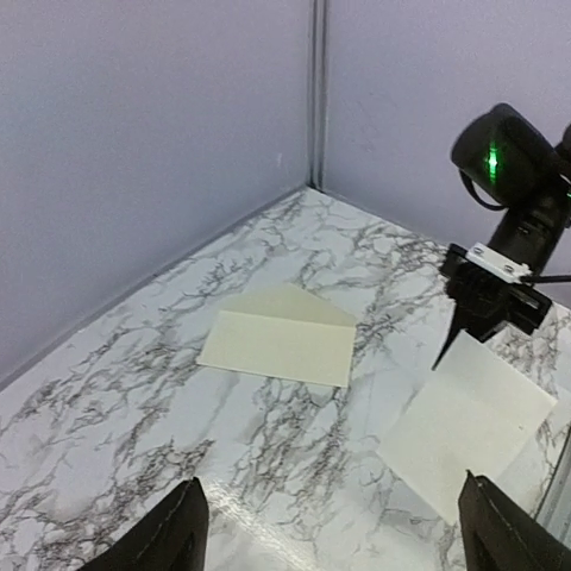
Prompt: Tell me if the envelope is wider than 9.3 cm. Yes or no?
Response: Yes

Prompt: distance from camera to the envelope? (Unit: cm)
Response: 59.4

